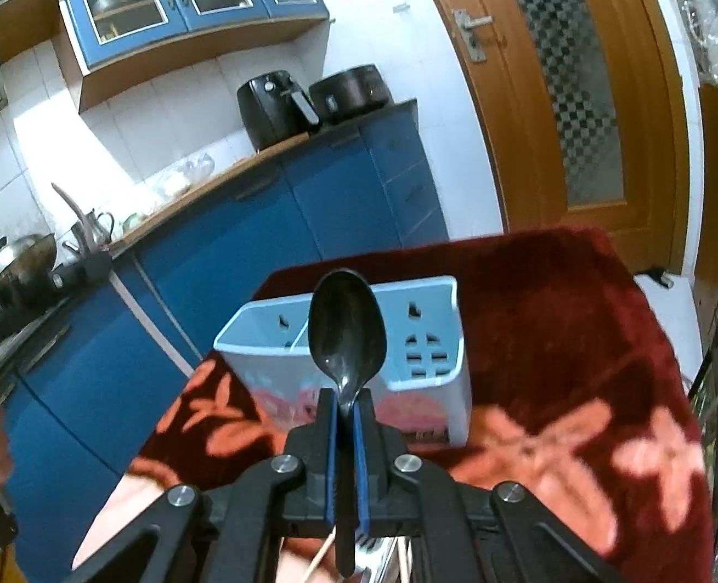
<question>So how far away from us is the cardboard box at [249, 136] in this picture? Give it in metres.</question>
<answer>I don't see a cardboard box.</answer>
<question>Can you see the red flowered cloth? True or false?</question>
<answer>true</answer>
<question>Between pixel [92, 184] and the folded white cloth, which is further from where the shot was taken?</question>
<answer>I can't tell, because I don't see any folded white cloth.</answer>
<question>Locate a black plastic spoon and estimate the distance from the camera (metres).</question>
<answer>[348, 330], 0.113 m</answer>
